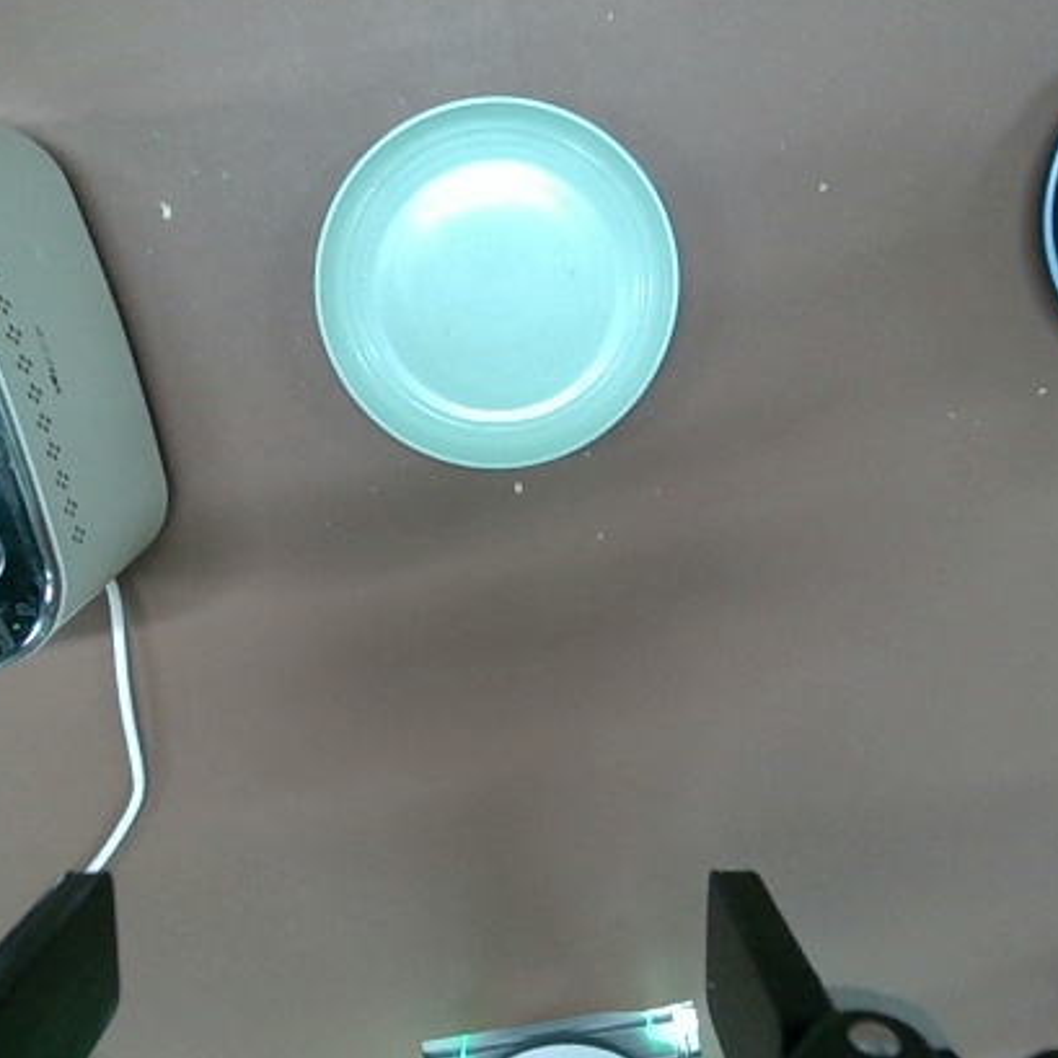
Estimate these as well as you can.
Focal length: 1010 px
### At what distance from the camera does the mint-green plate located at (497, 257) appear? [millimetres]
Approximately 559 millimetres

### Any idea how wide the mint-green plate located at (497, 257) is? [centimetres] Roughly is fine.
Approximately 20 centimetres

